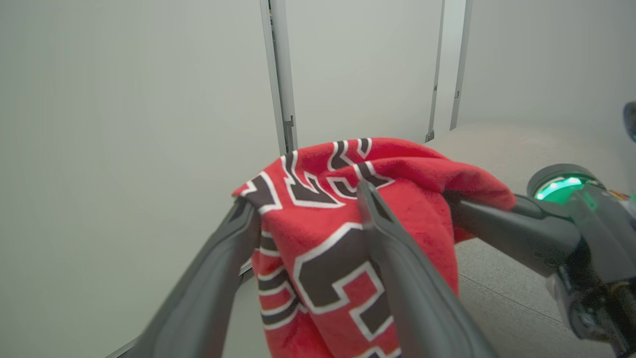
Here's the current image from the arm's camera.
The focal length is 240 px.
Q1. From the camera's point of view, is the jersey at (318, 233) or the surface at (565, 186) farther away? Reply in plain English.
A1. Of the two, the surface at (565, 186) and the jersey at (318, 233), the farther is the surface at (565, 186).

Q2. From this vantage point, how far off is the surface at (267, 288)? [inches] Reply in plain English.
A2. The camera sees the surface at (267, 288) at a depth of 4.0 inches.

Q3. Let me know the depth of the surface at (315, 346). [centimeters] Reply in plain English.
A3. The z-distance from the camera to the surface at (315, 346) is 10.3 centimeters.

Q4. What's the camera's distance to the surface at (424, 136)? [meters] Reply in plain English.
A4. The z-distance from the camera to the surface at (424, 136) is 1.477 meters.

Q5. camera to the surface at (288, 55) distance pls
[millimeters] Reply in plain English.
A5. The z-distance from the camera to the surface at (288, 55) is 690 millimeters.

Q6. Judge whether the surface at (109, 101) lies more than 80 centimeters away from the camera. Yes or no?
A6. no

